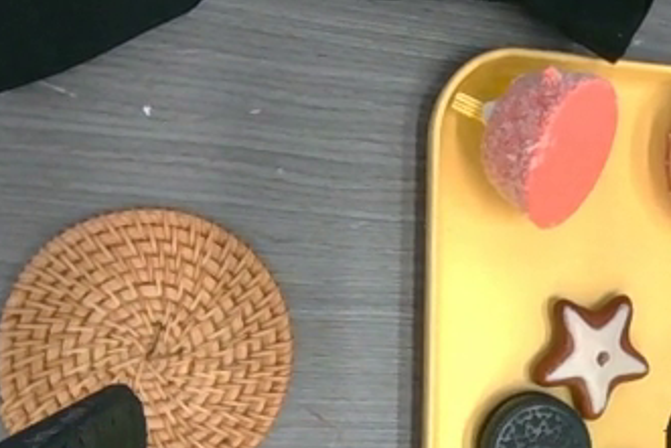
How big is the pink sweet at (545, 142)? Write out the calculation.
True size ≈ 4.7 cm
Edges: (515, 203), (579, 74)
Size in pixels = √((579 − 515)² + (203 − 74)²) = 144 px
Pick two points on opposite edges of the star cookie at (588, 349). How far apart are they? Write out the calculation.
True size ≈ 4.3 cm
Edges: (586, 309), (594, 418)
Size in pixels = √((594 − 586)² + (418 − 309)²) = 109 px
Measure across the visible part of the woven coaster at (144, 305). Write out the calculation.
True size ≈ 9.5 cm
Edges: (18, 282), (278, 405)
Size in pixels = √((278 − 18)² + (405 − 282)²) = 288 px
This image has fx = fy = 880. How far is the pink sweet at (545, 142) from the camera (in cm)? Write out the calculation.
Depth = focal length × true size ÷ size in pixels = 880 × 4.7 ÷ 144 = 28.7 cm
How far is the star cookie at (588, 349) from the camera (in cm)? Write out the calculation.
Depth = focal length × true size ÷ size in pixels = 880 × 4.3 ÷ 109 = 34.7 cm
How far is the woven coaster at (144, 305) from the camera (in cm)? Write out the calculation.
Depth = focal length × true size ÷ size in pixels = 880 × 9.5 ÷ 288 = 29.0 cm
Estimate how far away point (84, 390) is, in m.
0.29
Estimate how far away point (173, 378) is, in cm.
29.7
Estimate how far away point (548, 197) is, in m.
0.30
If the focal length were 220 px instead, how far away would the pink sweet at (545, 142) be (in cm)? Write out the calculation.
Depth = focal length × true size ÷ size in pixels = 220 × 4.7 ÷ 144 = 7.2 cm
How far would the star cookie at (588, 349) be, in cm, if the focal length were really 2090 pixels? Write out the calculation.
Depth = focal length × true size ÷ size in pixels = 2090 × 4.3 ÷ 109 = 82.4 cm
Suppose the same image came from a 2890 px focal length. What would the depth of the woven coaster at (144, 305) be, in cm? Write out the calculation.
Depth = focal length × true size ÷ size in pixels = 2890 × 9.5 ÷ 288 = 95.3 cm
